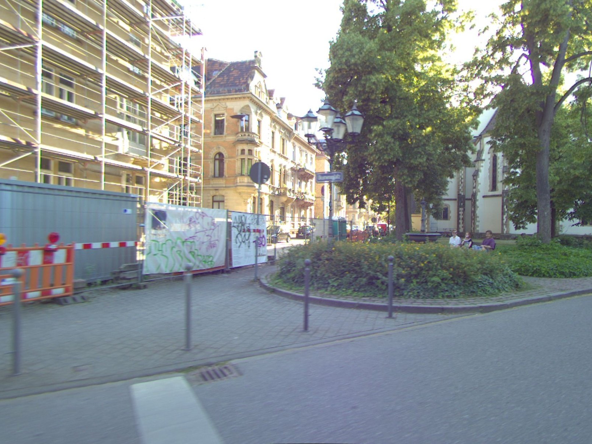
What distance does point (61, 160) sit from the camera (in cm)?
1808

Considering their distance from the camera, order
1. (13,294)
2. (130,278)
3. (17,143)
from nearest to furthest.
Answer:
(13,294)
(130,278)
(17,143)

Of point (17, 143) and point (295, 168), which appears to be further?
point (295, 168)

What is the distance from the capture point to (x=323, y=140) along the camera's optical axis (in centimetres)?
864

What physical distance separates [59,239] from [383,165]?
1131cm

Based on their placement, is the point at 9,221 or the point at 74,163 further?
the point at 74,163

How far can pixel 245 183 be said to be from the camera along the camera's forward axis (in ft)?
114

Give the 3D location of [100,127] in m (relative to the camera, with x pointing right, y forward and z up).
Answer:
(-9.35, 18.00, 4.34)

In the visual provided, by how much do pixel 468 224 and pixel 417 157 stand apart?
37383mm

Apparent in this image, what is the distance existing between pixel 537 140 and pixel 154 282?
15.2 m

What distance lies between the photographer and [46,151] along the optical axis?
15.7 m

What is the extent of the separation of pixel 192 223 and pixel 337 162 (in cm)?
1452

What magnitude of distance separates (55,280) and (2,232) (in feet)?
4.12

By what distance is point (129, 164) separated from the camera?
19775 mm

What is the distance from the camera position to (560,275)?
35.0 feet

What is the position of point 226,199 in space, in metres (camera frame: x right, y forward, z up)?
(-6.74, 36.14, 2.14)

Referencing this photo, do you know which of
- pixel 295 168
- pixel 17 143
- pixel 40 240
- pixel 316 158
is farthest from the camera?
pixel 316 158

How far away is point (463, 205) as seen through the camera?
155 feet

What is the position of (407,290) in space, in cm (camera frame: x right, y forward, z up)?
(230, 736, -135)

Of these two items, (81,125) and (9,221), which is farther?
(81,125)

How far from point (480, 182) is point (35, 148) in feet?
141

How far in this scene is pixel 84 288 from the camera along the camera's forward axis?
846 cm

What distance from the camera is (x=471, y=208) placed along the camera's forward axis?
4298 centimetres
